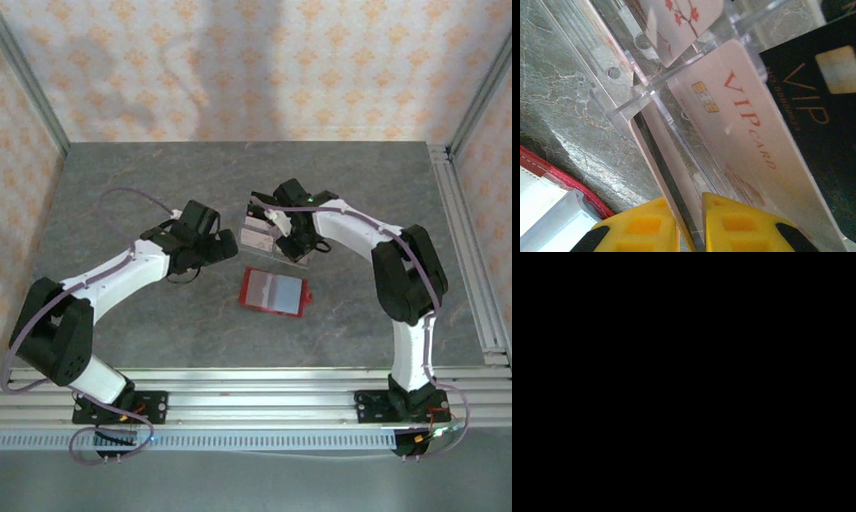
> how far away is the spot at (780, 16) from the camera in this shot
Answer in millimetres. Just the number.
109
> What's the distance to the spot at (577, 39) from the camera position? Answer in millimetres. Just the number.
107
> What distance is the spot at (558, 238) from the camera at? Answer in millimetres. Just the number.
121
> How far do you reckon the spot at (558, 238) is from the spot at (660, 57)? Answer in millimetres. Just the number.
121
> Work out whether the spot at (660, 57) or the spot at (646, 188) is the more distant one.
spot at (646, 188)
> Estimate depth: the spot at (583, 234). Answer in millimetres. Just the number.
120
